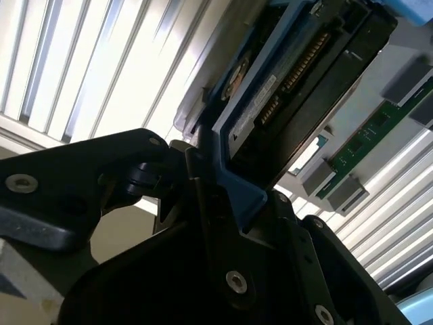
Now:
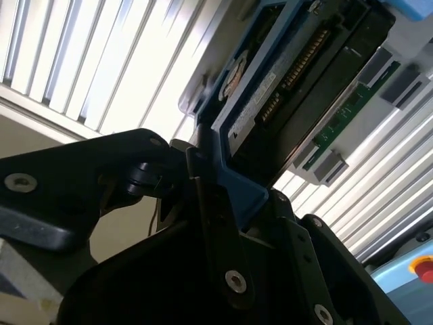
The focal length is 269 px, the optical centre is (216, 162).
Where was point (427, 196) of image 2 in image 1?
out of view
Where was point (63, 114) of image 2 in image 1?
[45, 133]
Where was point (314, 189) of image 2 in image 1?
[328, 216]
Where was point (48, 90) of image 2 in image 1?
[27, 105]
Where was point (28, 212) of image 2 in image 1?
on the gripper
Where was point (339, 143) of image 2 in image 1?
[359, 168]
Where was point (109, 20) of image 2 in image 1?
[94, 28]
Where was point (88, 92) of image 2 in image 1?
[73, 109]
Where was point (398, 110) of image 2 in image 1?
[428, 132]
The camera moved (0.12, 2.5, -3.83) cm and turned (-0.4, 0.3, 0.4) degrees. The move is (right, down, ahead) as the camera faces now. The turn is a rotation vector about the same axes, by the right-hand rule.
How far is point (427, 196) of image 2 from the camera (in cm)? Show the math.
Same point in image 1: out of view, so can't triangulate
Estimated depth ≈ 36.3 cm
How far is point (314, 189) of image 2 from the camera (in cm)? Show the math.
Same point in image 1: (328, 216)
Lens distortion: small
Corrected for the turn = (328, 216) rotated by (0.4, -0.3, -0.4) degrees = (327, 213)
Disparity in y = 213 - 189 = 24 px
Pixels from centre = 213 - 162 = 51 px
Depth = (focal length × move down - pixels from centre × move ahead) / disparity = (269 × 2.5 - 51 × (-3.83)) / 24 = (672.5 - (-195.33)) / 24 = 867.83 / 24 = 36.2 cm
